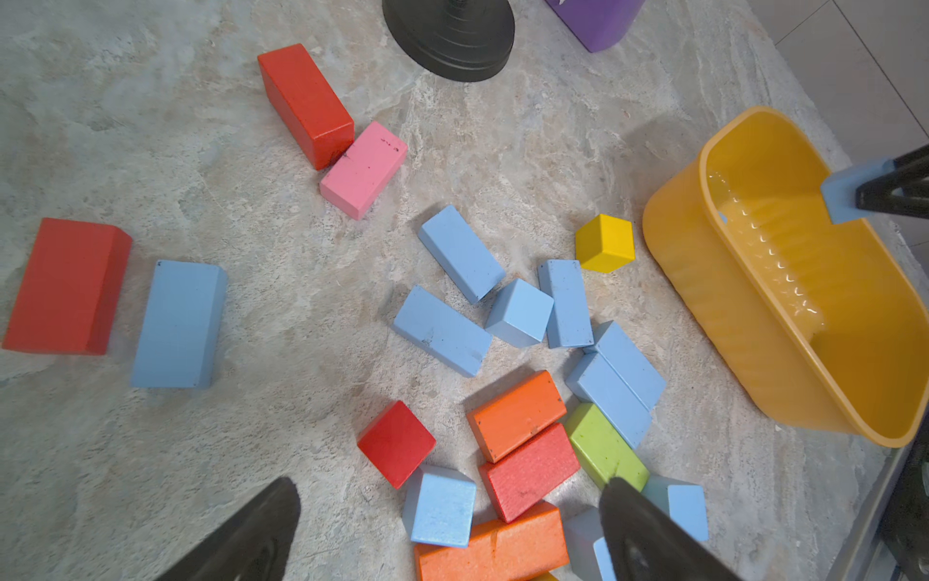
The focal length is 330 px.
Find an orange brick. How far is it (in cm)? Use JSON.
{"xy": [516, 414], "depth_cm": 19.6}
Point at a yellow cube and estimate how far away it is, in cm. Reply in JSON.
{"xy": [604, 244], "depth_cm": 22.9}
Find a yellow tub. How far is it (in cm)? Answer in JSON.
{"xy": [704, 302], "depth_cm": 25.3}
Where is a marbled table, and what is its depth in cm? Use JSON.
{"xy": [126, 126], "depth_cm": 18.4}
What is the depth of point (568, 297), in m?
0.23
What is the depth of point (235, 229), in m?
0.19
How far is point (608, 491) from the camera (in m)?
0.09
